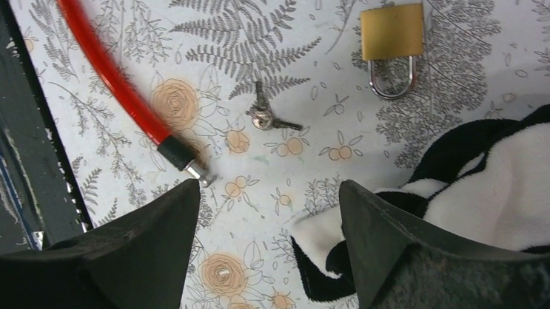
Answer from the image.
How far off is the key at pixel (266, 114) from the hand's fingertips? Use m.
0.093m
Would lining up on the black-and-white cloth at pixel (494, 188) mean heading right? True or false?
true
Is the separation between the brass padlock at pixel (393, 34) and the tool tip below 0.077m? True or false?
false
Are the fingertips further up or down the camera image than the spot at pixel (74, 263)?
up
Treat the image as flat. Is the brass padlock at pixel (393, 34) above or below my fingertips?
above
